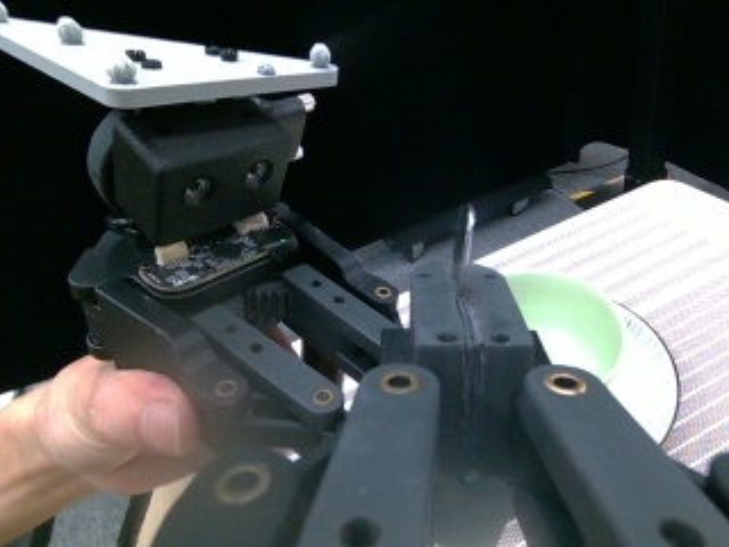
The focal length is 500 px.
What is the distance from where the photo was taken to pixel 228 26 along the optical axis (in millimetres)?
1049

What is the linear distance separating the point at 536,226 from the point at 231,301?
1500 mm

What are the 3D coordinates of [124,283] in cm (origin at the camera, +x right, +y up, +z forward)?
(-6.5, -0.3, 14.2)

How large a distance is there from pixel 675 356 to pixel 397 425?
369mm

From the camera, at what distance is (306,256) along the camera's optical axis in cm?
17.4

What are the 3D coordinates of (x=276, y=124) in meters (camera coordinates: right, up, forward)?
(-0.026, 0.046, 0.153)

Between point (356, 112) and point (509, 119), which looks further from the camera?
point (509, 119)

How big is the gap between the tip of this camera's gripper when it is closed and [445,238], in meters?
1.459

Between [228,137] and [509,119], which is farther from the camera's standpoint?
[509,119]

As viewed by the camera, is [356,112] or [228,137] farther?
[356,112]

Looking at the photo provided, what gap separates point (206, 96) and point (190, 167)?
1.8cm

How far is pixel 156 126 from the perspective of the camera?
13.2 cm

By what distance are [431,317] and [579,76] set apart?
162.6 centimetres

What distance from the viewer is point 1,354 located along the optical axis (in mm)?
1247

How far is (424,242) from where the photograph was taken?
1.521m

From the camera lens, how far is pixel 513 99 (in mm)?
1396

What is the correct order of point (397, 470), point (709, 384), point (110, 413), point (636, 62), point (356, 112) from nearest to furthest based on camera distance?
point (397, 470), point (110, 413), point (709, 384), point (356, 112), point (636, 62)

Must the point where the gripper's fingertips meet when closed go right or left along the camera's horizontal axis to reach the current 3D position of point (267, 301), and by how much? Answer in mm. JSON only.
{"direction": "left", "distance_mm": 49}

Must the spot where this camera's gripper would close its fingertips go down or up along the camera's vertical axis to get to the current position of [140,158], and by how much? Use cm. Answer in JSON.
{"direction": "up", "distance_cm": 3.7}

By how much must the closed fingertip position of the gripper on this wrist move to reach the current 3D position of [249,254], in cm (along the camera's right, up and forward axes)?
(-5.4, 1.4, 4.6)

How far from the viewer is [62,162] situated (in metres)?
1.082

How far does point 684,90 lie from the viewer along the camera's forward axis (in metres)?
1.259

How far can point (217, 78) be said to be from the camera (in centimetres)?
12.9

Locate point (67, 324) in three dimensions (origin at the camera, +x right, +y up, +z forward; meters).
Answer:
(-0.716, -0.124, 1.260)

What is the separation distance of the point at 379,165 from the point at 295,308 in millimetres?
1206

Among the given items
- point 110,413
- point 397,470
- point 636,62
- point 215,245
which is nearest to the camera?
point 397,470

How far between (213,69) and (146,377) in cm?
8.2
